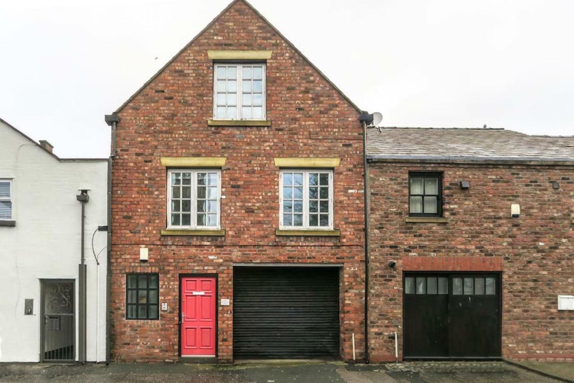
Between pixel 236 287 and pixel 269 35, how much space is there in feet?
22.1

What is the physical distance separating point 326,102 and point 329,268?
4391mm

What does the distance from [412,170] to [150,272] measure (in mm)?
7248

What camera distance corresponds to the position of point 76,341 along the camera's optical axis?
1022 centimetres

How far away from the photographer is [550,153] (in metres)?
11.1

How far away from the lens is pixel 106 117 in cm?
1047

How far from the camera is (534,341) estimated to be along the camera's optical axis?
34.4 feet

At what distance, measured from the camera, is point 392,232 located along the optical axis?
1054 centimetres

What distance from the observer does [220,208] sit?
34.6ft

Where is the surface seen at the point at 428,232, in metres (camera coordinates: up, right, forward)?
(-1.06, 3.67, 10.55)

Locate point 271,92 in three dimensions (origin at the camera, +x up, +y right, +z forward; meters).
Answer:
(2.59, -0.42, 10.68)

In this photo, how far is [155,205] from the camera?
34.2 ft

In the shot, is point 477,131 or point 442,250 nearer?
point 442,250

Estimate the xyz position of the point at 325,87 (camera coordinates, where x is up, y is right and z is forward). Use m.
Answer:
(2.74, 1.02, 10.73)

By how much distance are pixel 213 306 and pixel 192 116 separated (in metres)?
4.91

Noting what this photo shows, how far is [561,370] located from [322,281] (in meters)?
6.01

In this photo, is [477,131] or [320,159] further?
[477,131]

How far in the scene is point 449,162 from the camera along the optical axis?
34.9ft

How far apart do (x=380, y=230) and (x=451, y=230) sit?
1.87m

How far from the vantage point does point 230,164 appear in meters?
10.5
